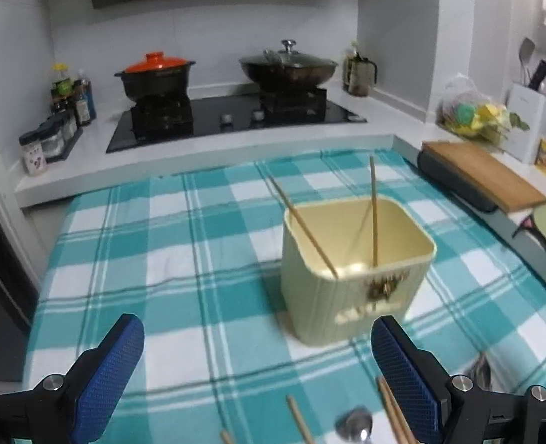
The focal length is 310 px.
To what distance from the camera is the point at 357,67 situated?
113.7 centimetres

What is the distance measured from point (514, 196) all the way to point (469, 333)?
0.365m

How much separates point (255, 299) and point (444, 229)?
0.399 meters

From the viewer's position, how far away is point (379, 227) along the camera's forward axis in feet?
1.375

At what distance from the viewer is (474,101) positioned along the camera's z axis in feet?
2.556

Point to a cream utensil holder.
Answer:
(355, 270)

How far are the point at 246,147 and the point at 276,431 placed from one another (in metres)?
0.593

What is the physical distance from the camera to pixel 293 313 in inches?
14.51

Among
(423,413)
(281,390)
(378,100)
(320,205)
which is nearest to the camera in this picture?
(423,413)

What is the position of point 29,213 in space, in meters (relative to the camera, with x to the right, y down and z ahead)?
(-0.610, -0.028, 0.602)

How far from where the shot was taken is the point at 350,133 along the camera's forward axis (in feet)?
2.616

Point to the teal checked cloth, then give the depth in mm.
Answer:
(168, 272), 447 mm

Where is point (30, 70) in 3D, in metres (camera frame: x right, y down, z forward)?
(-0.718, -0.470, 0.631)

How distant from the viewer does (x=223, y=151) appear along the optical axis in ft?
2.283

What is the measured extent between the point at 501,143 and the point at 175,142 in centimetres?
101.4

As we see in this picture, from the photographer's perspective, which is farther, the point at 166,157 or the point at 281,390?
the point at 166,157

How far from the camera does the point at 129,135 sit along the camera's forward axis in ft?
2.522

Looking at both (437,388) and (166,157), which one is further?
(166,157)

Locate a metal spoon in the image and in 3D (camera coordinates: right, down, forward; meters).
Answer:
(355, 426), at (0.085, 0.200, 0.251)

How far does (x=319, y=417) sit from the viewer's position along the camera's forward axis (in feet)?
0.916
